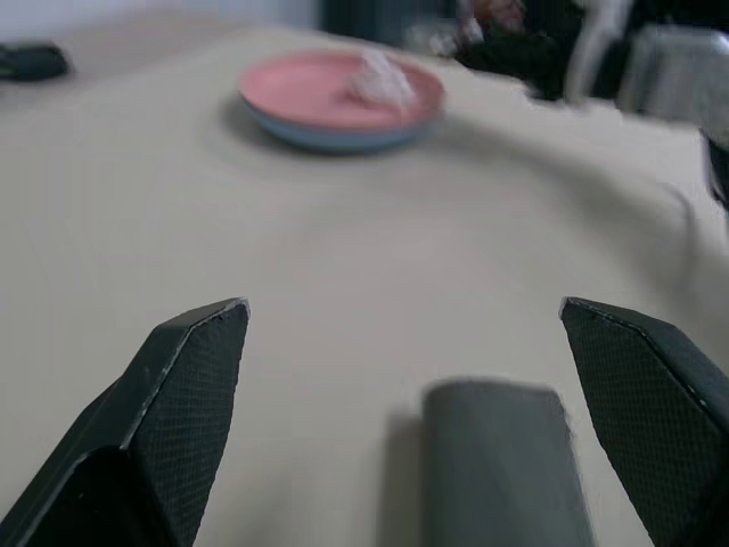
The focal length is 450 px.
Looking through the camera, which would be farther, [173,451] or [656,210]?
[656,210]

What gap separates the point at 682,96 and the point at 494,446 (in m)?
0.299

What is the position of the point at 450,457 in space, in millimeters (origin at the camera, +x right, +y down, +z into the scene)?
(32, 65, 161)

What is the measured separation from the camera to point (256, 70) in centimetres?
45.0

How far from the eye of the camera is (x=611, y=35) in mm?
324

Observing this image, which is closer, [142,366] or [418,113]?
[142,366]

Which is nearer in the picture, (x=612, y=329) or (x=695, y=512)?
(x=695, y=512)

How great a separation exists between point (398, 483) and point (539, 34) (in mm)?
338

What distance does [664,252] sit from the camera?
1.044 ft

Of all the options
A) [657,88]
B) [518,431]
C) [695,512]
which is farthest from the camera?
[657,88]

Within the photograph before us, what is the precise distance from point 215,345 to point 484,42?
360 mm

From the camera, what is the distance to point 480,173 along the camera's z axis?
0.382 m

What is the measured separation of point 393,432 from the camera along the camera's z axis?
198 millimetres

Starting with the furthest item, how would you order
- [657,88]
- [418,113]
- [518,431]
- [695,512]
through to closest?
[418,113]
[657,88]
[518,431]
[695,512]

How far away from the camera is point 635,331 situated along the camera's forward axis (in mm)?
75

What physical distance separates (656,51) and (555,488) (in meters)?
0.314

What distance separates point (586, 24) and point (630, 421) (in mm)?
351

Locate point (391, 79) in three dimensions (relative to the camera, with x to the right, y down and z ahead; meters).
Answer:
(0.028, -0.195, 0.443)

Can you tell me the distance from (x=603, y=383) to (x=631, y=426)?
0.44 inches

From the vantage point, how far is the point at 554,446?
0.538 ft

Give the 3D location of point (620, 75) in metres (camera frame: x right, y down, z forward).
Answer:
(0.193, -0.151, 0.332)

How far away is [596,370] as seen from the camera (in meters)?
0.088

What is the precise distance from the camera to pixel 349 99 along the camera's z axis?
0.456m
